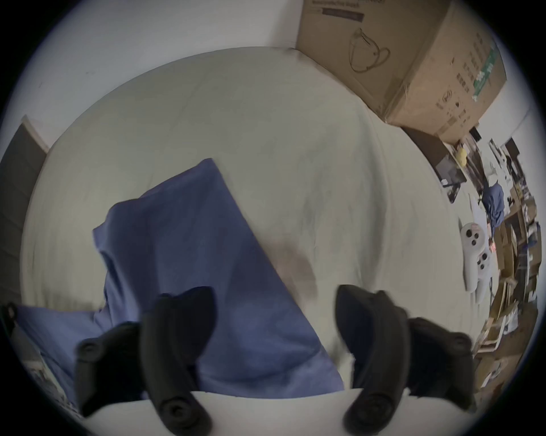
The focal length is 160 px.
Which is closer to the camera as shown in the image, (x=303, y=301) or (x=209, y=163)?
(x=303, y=301)

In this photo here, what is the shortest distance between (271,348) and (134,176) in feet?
0.750

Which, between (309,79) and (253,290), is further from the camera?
(309,79)

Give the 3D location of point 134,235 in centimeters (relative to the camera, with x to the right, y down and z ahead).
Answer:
(-13.1, 1.6, 11.7)

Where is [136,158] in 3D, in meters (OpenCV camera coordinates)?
(-0.179, -0.079, 0.154)

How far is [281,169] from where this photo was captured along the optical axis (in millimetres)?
161

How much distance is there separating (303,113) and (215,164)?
15.2 centimetres

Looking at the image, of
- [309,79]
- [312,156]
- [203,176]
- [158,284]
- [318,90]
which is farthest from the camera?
[309,79]

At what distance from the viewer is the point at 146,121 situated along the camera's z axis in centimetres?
18.2

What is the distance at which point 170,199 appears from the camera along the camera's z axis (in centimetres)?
13.5

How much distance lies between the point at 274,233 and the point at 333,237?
54 millimetres

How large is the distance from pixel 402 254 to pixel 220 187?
205 mm

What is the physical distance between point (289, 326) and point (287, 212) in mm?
96

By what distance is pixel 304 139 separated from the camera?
18.2 cm

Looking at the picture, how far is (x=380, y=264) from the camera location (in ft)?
0.435

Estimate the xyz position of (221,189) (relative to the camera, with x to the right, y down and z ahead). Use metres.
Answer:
(-0.047, -0.027, 0.144)

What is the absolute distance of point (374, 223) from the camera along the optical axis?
5.82 inches

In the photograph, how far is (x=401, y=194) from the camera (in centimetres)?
16.9

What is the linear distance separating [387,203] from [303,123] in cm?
15.1

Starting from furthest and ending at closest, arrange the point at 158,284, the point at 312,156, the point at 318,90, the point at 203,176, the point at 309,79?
the point at 309,79, the point at 318,90, the point at 312,156, the point at 203,176, the point at 158,284

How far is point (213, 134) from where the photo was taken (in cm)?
17.3

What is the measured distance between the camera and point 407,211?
0.525ft

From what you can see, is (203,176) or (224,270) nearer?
(224,270)
